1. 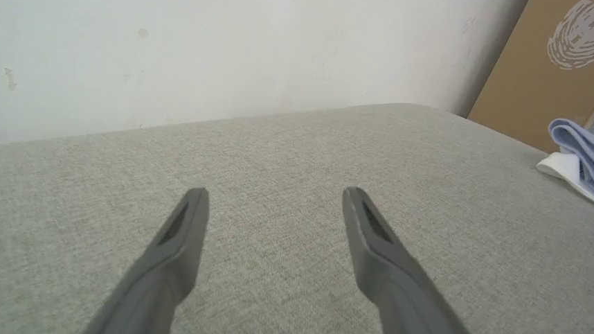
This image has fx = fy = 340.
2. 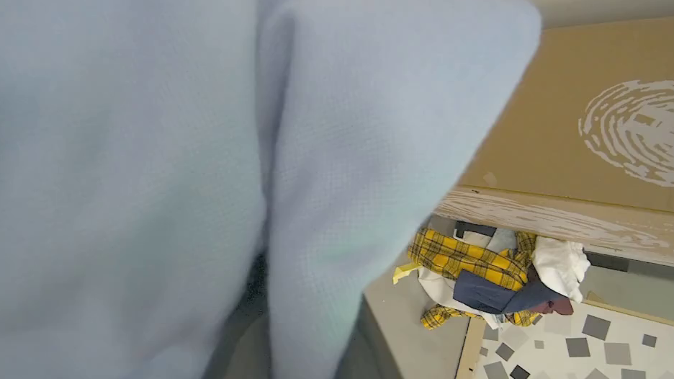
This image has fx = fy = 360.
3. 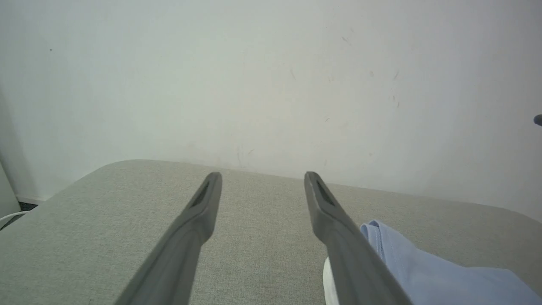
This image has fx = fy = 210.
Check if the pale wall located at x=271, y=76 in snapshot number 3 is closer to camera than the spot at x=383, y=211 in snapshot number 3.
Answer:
no
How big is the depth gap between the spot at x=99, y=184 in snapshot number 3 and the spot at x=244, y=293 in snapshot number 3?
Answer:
164 mm
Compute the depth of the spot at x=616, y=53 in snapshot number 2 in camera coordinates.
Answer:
466 mm
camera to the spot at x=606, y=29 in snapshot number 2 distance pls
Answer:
483 mm
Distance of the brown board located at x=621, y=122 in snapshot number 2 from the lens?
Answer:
442 mm
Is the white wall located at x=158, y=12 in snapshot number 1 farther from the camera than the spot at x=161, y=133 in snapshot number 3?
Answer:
no
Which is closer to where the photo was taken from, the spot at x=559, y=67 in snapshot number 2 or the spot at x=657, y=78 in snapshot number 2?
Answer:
the spot at x=657, y=78 in snapshot number 2
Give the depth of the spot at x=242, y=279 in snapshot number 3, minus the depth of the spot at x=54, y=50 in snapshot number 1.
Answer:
-82 mm
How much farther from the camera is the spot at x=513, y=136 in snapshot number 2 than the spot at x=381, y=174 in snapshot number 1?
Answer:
265 mm
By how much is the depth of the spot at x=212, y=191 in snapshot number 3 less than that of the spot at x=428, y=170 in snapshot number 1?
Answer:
181 mm
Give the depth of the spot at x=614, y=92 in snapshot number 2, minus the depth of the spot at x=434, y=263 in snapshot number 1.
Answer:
279 mm
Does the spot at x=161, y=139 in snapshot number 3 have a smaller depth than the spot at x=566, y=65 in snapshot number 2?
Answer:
no
